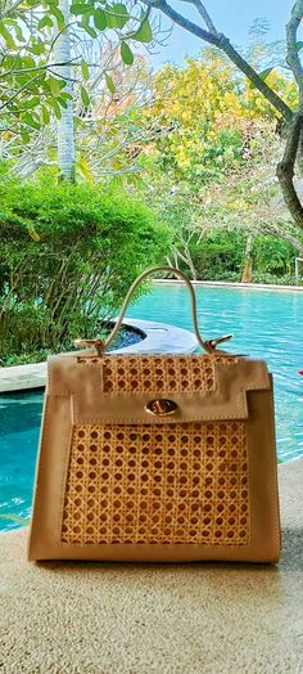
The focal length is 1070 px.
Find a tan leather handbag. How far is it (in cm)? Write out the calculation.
Position in the image: (157, 455)
Opposite edges: (39, 463), (272, 450)
Size in the image = sqrt((272 - 39)^2 + (463 - 450)^2) = 233 px
Real size: about 25.6 cm
Distance from the camera = focal length * real size / size in the image = 1070 * 25.6 / 233 = 117.6 cm
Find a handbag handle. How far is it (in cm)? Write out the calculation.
Position in the image: (147, 273)
Opposite edges: (75, 340), (231, 335)
Size in the image = sqrt((231 - 75)^2 + (340 - 335)^2) = 156 px
Real size: about 18.1 cm
Distance from the camera = focal length * real size / size in the image = 1070 * 18.1 / 156 = 124.1 cm
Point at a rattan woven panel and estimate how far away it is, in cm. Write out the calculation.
Position in the image: (158, 484)
Opposite edges: (66, 488), (247, 481)
Size in the image = sqrt((247 - 66)^2 + (488 - 481)^2) = 181 px
Real size: about 19.8 cm
Distance from the camera = focal length * real size / size in the image = 1070 * 19.8 / 181 = 117.0 cm
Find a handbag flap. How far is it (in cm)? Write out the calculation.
Position in the image: (155, 382)
Opposite edges: (48, 387), (268, 387)
Size in the image = 268 - 48 = 220 px
Real size: about 24.4 cm
Distance from the camera = focal length * real size / size in the image = 1070 * 24.4 / 220 = 118.7 cm
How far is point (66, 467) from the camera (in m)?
1.163
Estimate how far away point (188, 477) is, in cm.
117.1
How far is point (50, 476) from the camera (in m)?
1.164
